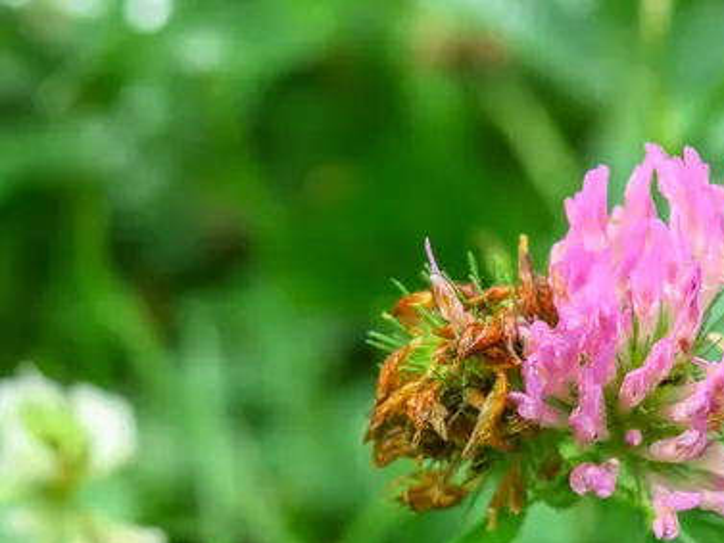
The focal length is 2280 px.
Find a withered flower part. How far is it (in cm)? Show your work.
Pixel: (456, 388)
Edges: (436, 509), (521, 238)
Size in the image = √((521 − 436)² + (509 − 238)²) = 284 px
True size ≈ 1.7 cm
Depth = focal length × true size / size in the image = 2280 × 1.7 / 284 = 13.6 cm
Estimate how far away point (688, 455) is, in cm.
13.6
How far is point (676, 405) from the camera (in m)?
0.136
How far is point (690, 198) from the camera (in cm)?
13.8
